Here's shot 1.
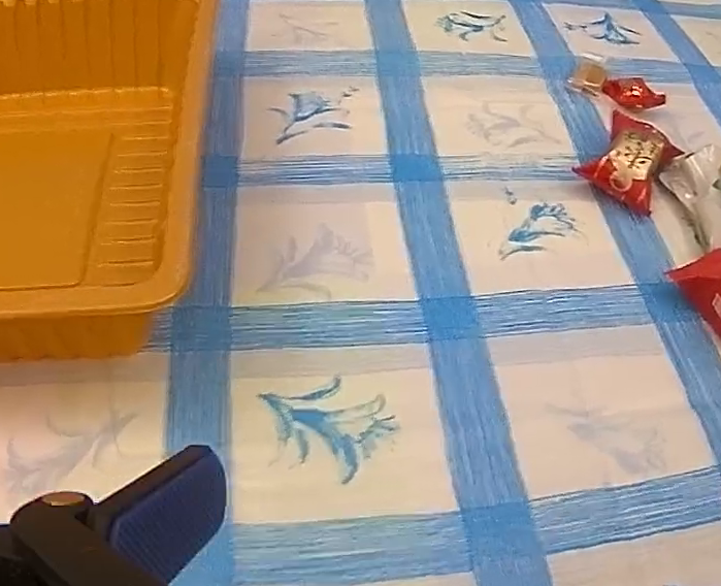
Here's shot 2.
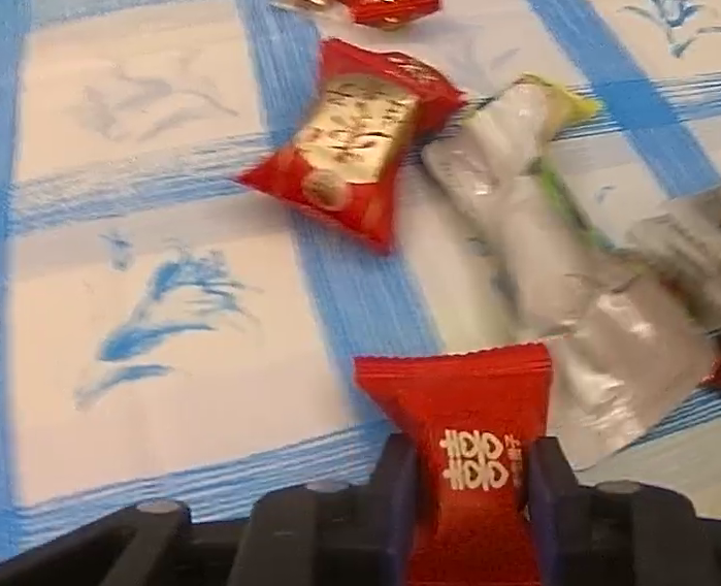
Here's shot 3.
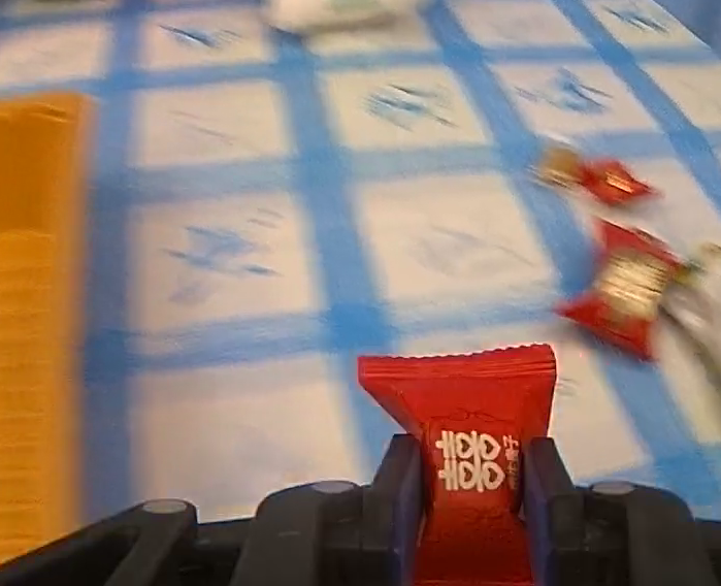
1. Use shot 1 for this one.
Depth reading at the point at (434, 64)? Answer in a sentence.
The estimated depth of the point at (434, 64) from the camera is 51.2 centimetres.
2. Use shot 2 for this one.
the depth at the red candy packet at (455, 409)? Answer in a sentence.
The depth at the red candy packet at (455, 409) is 15.0 centimetres.
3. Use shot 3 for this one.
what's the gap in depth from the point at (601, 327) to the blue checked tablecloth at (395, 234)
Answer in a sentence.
Taking the point at (601, 327) as the reference, the blue checked tablecloth at (395, 234) is farther away by 5.6 centimetres.
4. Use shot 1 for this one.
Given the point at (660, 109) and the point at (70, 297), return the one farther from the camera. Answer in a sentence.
Between the point at (70, 297) and the point at (660, 109), the one that lies farther from the camera is the point at (660, 109).
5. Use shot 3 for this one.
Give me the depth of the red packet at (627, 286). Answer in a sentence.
Looking through the camera, the red packet at (627, 286) is about 33.6 centimetres away.
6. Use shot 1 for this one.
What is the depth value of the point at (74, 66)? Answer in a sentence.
Seen from the camera, the point at (74, 66) lies at a depth of 46.3 centimetres.
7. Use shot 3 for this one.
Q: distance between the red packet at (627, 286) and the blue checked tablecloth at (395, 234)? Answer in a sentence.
The segment joining the red packet at (627, 286) and the blue checked tablecloth at (395, 234) has a length of 12.0 centimetres.
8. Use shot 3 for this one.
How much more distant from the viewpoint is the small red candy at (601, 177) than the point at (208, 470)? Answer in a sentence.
Along the optical axis, the small red candy at (601, 177) lies beyond the point at (208, 470) by 11.6 centimetres.
